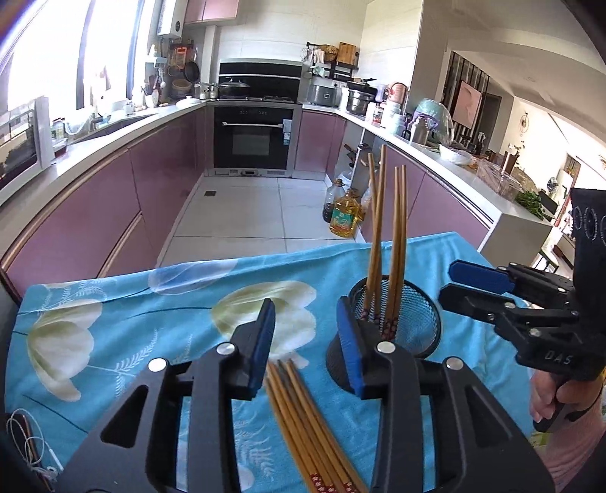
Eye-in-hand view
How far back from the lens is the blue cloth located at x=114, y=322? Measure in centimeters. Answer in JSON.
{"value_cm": 20.1}
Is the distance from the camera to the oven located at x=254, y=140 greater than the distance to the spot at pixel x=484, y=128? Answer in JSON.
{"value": false}
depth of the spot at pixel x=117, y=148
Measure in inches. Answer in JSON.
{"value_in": 23.7}
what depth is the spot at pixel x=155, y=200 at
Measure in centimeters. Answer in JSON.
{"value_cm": 105.2}
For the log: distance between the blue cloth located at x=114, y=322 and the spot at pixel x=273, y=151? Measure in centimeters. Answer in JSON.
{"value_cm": 222.0}
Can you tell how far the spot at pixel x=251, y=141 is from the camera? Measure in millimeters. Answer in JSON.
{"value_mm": 2067}
